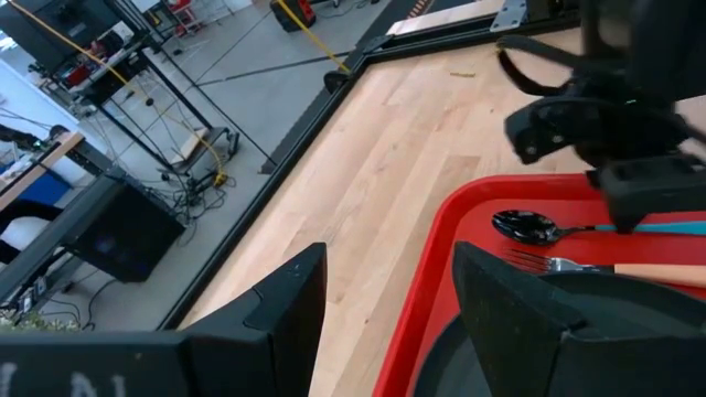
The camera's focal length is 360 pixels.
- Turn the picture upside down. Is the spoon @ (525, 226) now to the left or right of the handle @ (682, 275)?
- Right
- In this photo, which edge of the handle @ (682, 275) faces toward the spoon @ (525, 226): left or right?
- Left
